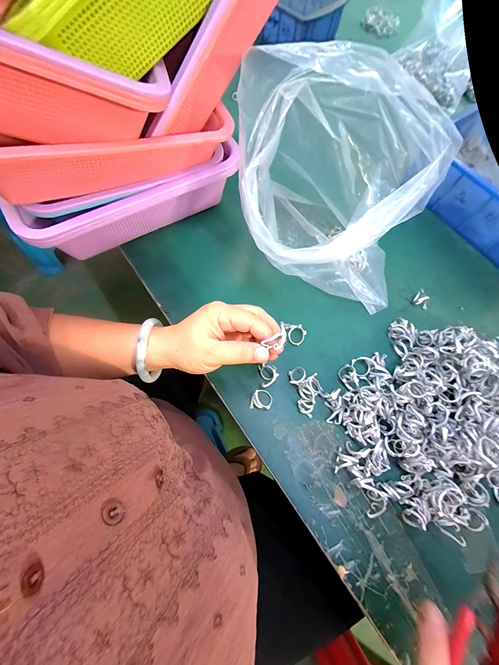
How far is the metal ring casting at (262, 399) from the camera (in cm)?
33.2
